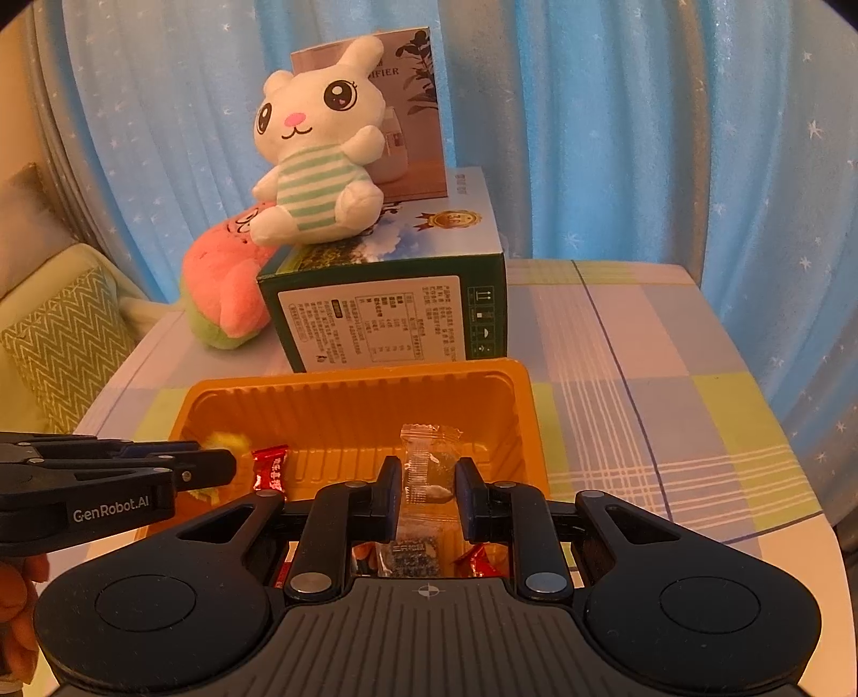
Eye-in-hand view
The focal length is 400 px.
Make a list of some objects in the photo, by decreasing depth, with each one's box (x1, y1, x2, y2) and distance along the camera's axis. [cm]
1. pink plush toy: [180, 203, 277, 349]; 36.7 cm
2. brown cardboard box: [292, 27, 447, 203]; 35.8 cm
3. orange plastic basket: [148, 358, 548, 533]; 30.2 cm
4. green cardboard box: [258, 168, 507, 372]; 29.8 cm
5. red candy wrapper: [252, 445, 289, 493]; 29.6 cm
6. white bunny plush toy: [249, 36, 386, 246]; 25.9 cm
7. dark snack packet: [379, 537, 440, 578]; 22.6 cm
8. red candy wrapper: [454, 544, 504, 577]; 22.0 cm

